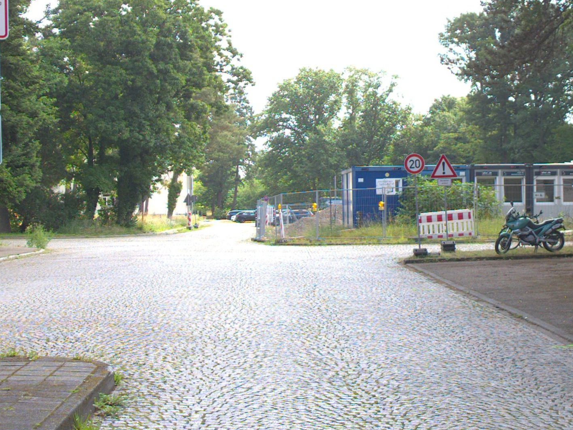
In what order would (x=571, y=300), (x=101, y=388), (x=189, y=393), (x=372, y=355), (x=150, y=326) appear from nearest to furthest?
(x=101, y=388) → (x=189, y=393) → (x=372, y=355) → (x=150, y=326) → (x=571, y=300)

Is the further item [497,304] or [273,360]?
[497,304]

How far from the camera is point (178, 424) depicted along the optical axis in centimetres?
994

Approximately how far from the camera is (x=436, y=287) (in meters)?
28.0

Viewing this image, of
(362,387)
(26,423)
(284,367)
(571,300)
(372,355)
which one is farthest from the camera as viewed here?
(571,300)

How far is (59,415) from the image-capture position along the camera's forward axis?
9.24 meters

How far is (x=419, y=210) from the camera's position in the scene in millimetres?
55968

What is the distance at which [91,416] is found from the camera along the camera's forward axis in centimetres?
957

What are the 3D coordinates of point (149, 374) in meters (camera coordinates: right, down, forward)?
(-1.24, 1.44, 12.58)

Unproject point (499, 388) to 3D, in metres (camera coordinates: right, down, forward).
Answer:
(1.90, 1.54, 12.48)

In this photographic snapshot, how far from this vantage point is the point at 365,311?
69.2 ft

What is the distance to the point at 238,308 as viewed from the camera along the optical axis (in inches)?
832

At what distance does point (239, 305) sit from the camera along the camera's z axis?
21.7 m

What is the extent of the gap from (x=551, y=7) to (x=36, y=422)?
32.4m

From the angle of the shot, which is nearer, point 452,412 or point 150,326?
point 452,412

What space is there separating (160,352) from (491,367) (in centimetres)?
342

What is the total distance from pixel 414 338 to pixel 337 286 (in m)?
10.5

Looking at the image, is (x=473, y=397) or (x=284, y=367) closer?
(x=473, y=397)

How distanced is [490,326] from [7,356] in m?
7.53

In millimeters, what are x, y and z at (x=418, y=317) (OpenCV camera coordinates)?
(1922, 1478, 20275)

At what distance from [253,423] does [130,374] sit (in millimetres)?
2538

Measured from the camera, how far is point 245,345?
15934 mm

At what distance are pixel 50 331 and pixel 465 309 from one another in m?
7.76
